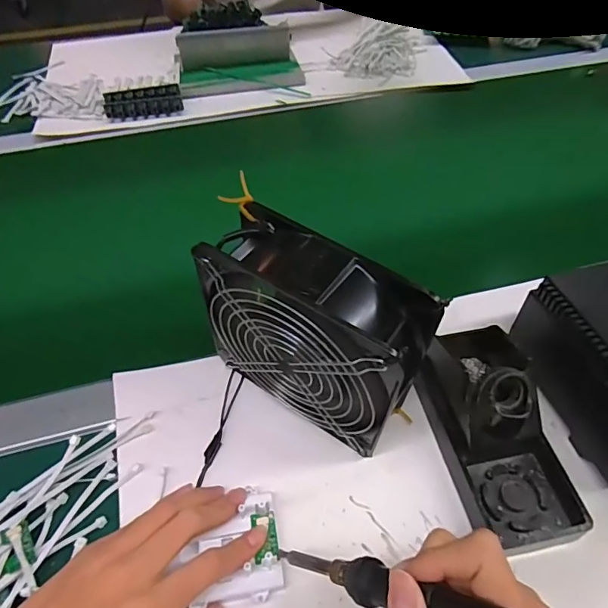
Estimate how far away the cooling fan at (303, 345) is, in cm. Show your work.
Edges: (191, 250), (413, 382)
Actual span ~ 18.3 cm
Span in the image = sqrt((413 - 191)**2 + (382 - 250)**2) = 258 px
Focal length ~ 460 px
Depth = focal length * actual span / span in the image = 460 * 18.3 / 258 = 32.6 cm
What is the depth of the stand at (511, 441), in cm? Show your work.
Edges: (453, 333), (542, 548)
Actual span ~ 16.5 cm
Span in the image = sqrt((542 - 453)**2 + (548 - 333)**2) = 233 px
Depth = focal length * actual span / span in the image = 460 * 16.5 / 233 = 32.6 cm
